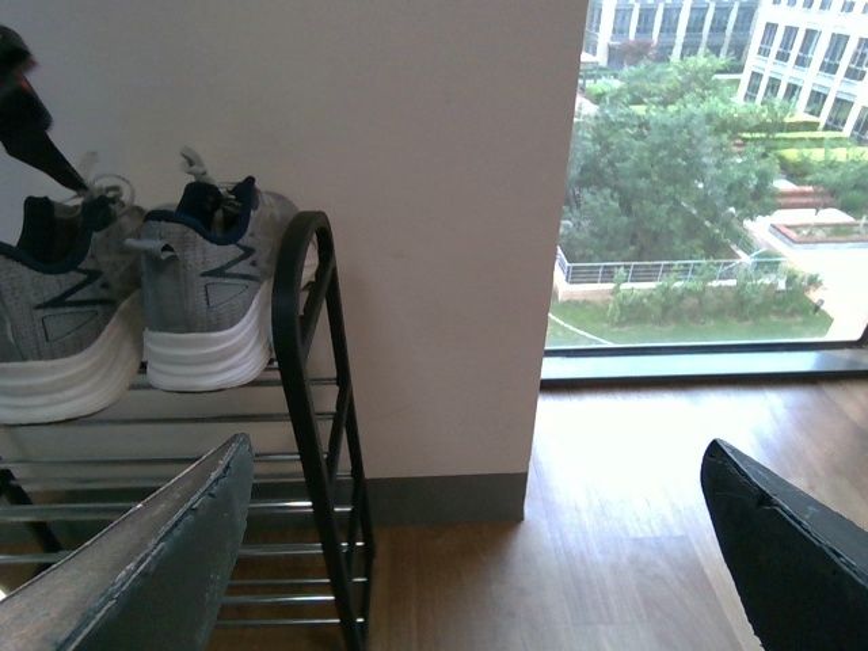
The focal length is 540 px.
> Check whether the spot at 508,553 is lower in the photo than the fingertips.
Yes
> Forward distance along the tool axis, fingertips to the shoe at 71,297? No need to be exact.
About 22 centimeters
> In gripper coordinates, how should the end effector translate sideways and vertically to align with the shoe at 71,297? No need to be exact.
Left: 24 centimeters, down: 8 centimeters
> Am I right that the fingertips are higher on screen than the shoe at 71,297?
No
